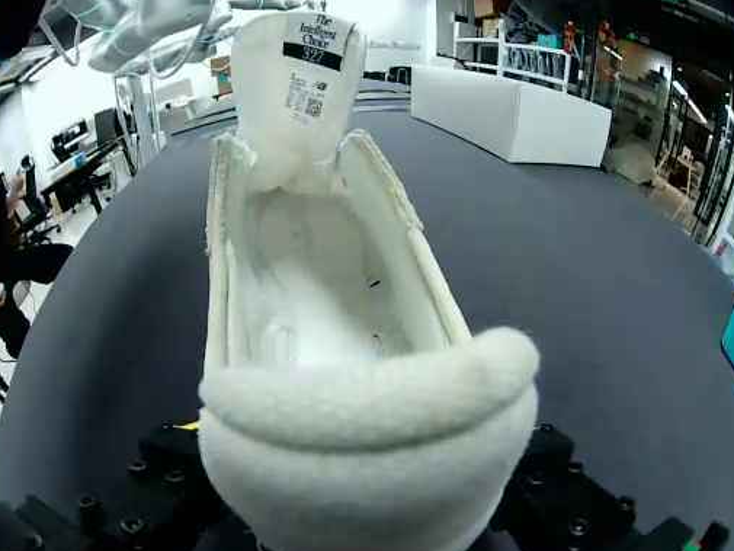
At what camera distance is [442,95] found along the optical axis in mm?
549

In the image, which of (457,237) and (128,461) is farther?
(457,237)

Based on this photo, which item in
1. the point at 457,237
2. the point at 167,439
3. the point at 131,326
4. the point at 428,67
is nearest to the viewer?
the point at 167,439

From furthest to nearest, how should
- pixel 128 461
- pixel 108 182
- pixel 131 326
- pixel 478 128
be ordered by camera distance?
pixel 108 182, pixel 478 128, pixel 131 326, pixel 128 461

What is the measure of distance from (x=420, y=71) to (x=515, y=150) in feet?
1.121

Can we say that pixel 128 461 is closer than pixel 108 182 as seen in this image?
Yes

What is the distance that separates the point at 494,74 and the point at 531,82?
62.2 cm

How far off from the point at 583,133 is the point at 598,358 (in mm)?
503

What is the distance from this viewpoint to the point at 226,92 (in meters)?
3.343

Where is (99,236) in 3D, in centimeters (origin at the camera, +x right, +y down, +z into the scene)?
(-37.2, -6.5, 30.3)

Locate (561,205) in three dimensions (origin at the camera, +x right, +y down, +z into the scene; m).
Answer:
(0.251, -0.094, 0.330)

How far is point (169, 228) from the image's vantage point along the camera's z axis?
293mm

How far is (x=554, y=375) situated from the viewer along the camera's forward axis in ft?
0.494

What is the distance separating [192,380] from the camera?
151 mm

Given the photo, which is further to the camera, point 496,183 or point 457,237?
point 496,183

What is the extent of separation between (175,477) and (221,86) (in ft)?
15.102

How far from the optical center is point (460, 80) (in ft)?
1.572

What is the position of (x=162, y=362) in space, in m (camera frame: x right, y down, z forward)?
(-0.132, 0.054, 0.158)

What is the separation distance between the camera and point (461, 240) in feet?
0.845

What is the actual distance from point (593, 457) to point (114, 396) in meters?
0.289

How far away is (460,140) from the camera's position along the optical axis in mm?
531

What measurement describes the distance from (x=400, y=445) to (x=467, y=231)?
0.823ft

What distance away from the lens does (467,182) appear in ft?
1.180
